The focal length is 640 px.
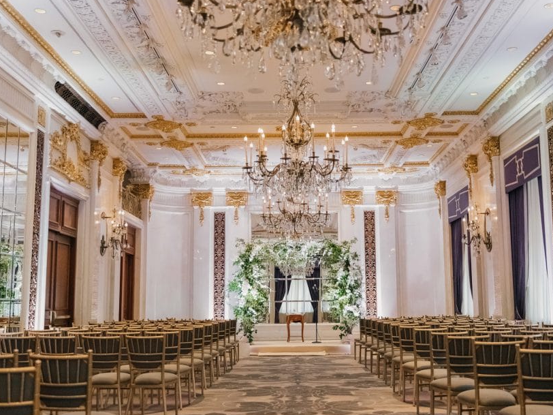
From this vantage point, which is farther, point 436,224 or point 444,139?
point 436,224

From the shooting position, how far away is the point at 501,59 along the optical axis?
856cm

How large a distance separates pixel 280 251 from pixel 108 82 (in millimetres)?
7675

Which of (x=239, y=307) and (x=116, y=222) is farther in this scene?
(x=239, y=307)

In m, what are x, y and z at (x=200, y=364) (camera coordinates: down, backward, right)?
(1.77, -7.28, -0.85)

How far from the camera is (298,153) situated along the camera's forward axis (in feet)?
30.4

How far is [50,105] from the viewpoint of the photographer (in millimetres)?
9131

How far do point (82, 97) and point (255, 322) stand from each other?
24.9ft

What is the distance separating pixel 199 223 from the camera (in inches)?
666

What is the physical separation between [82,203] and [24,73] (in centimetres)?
338

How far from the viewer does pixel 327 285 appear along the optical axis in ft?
52.7

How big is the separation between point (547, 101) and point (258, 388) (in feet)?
18.0

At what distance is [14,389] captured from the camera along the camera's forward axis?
3.39 m

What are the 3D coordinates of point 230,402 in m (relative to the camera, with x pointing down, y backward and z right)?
(2.04, -6.78, -0.48)

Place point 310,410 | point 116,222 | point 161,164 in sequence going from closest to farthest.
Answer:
point 310,410 → point 116,222 → point 161,164

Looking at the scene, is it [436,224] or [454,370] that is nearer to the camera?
[454,370]

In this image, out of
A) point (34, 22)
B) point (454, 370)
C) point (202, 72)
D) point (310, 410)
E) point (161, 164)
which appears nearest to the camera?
point (454, 370)

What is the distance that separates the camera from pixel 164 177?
652 inches

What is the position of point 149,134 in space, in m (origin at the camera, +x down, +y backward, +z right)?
(-1.40, -12.43, -2.43)

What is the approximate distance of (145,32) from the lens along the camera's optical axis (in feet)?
25.4

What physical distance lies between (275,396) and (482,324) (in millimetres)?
2523

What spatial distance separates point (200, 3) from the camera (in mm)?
4457

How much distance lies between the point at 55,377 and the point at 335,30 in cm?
337
